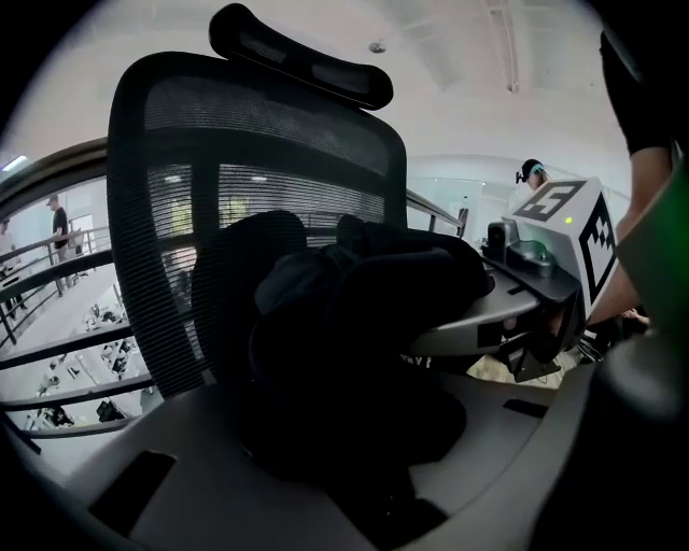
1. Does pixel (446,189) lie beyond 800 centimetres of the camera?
no
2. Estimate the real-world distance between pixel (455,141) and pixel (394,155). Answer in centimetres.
approximately 329 centimetres
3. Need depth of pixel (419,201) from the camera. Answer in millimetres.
approximately 837 millimetres
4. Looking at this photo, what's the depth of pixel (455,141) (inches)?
approximately 81 inches
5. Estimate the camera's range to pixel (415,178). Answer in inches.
approximately 167 inches
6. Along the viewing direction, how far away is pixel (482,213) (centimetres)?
approximately 334 centimetres
